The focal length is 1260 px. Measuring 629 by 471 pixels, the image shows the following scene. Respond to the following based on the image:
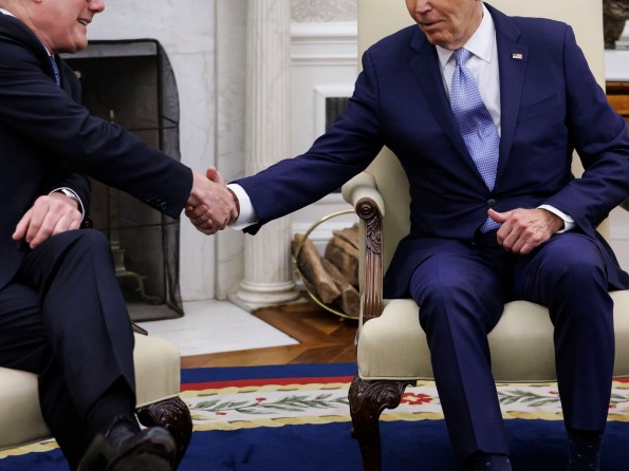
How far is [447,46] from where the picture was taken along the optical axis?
283 cm

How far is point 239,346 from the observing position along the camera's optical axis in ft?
13.3

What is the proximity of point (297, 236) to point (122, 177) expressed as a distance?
2.05m

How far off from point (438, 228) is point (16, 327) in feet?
3.31

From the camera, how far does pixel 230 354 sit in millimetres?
3984

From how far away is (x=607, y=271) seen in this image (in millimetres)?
2677

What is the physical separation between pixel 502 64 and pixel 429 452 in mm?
948

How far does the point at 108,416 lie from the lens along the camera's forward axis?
6.97ft

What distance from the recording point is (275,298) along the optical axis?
4564 mm

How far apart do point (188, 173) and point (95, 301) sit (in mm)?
513

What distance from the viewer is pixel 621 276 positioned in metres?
2.76

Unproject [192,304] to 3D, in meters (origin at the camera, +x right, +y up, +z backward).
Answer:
(-0.45, -0.25, -4.61)

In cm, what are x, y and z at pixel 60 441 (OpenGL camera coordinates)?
(-44, -36, -219)

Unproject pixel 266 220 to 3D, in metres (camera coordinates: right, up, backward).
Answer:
(-0.11, 0.04, -2.91)

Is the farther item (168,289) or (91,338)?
(168,289)

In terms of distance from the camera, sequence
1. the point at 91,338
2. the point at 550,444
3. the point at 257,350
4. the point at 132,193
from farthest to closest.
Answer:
the point at 257,350, the point at 550,444, the point at 132,193, the point at 91,338

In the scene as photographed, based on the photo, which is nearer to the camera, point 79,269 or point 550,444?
point 79,269

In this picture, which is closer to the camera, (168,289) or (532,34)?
(532,34)

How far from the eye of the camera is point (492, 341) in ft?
8.29

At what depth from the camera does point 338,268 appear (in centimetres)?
449

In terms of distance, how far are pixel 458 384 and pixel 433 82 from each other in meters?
0.74

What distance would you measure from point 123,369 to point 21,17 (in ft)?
2.75

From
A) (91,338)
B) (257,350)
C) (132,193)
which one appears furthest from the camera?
(257,350)
